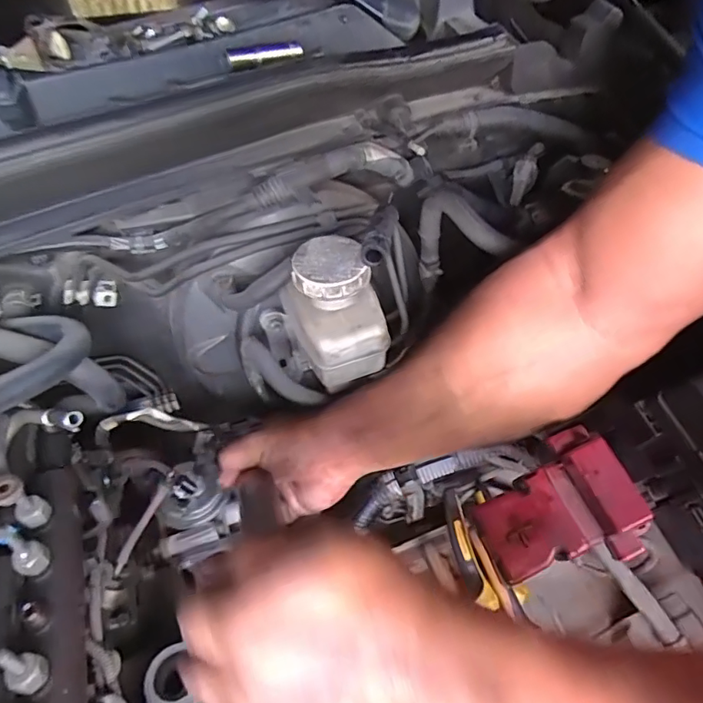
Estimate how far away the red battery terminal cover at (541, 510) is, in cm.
33.0
